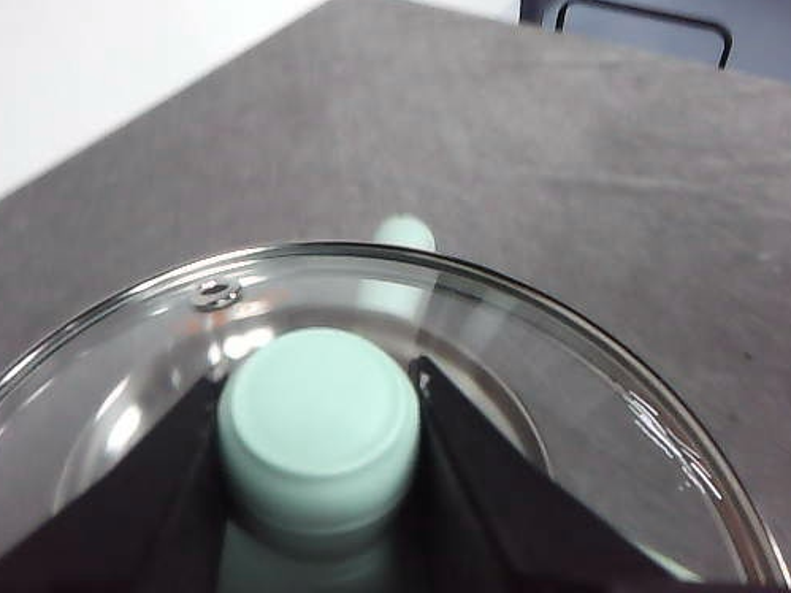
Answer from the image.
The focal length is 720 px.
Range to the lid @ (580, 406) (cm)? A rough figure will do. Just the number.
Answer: 16
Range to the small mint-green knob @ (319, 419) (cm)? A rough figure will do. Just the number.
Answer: 10
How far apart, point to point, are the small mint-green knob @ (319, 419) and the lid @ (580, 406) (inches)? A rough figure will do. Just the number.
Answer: 3
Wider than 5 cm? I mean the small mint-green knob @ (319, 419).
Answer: Nope.
